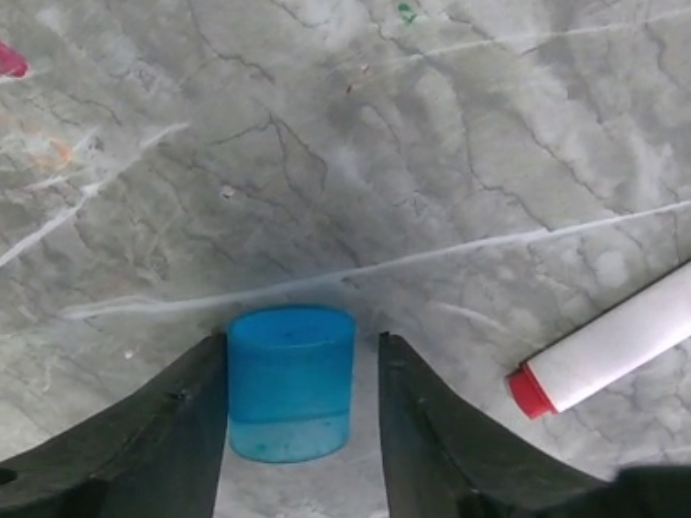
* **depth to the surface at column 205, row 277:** 14.0 cm
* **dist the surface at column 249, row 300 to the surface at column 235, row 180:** 2.7 cm
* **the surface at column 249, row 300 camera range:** 14.4 cm
